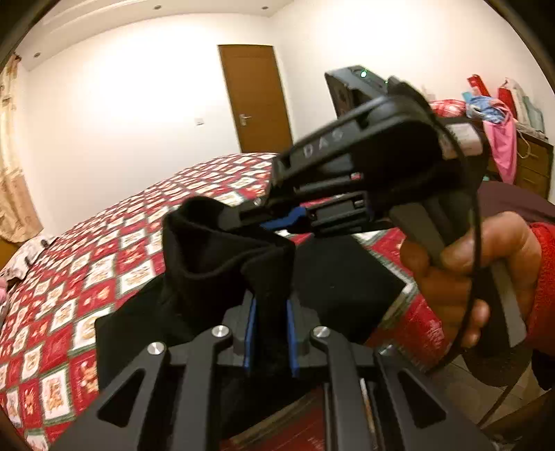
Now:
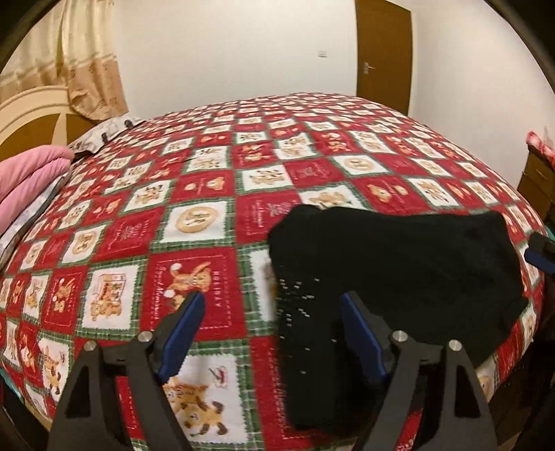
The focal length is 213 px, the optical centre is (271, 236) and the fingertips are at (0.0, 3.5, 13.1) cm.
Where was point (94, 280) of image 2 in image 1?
[43, 386]
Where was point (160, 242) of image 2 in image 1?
[72, 349]
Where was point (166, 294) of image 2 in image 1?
[82, 384]
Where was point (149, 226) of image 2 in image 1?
[66, 340]
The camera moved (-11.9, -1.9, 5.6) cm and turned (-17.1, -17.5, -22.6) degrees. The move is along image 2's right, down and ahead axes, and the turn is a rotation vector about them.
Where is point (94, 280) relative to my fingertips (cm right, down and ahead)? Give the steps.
In image 1: (43, 386)
Lens distortion: too large to triangulate
Depth ≈ 17.9 cm
Right of the camera ≈ -20.6 cm
Down from the camera ≈ 5.1 cm
From the fingertips = (right, down, depth) - fingertips = (-20.6, 5.1, 17.9) - (0.0, 3.5, 13.1) = (-20.6, 1.6, 4.8) cm
If I closed now, would that point be between the fingertips? no
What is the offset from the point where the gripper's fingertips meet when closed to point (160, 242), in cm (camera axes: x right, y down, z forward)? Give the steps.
In image 1: (72, 349)
Lens distortion: too large to triangulate
Depth ≈ 21.5 cm
Right of the camera ≈ -12.4 cm
Down from the camera ≈ 0.6 cm
From the fingertips = (right, down, depth) - fingertips = (-12.4, 0.6, 21.5) - (0.0, 3.5, 13.1) = (-12.4, -2.9, 8.4) cm
If I closed now, would that point be between the fingertips? no
